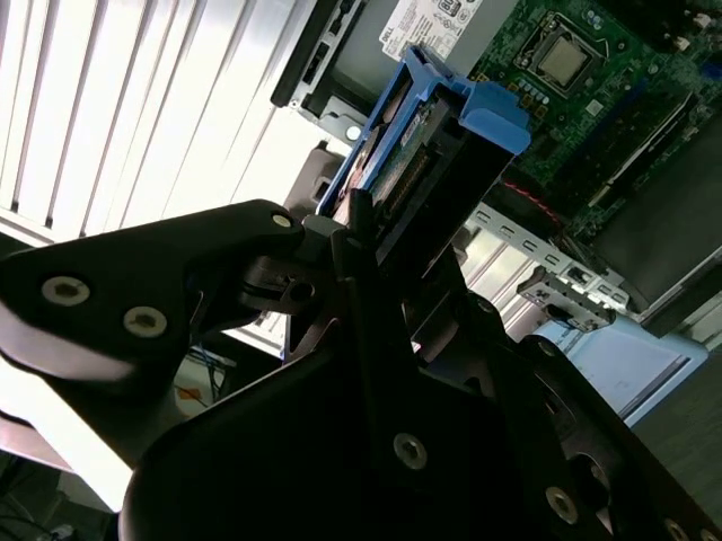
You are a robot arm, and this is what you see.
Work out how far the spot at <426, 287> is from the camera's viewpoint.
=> about 5.5 inches
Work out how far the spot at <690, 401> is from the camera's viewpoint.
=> about 71.2 inches
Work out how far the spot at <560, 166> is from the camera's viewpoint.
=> about 17.8 inches
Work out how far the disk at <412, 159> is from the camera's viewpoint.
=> about 5.3 inches
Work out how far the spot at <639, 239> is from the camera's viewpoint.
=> about 16.9 inches
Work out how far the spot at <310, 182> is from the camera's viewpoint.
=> about 19.1 inches
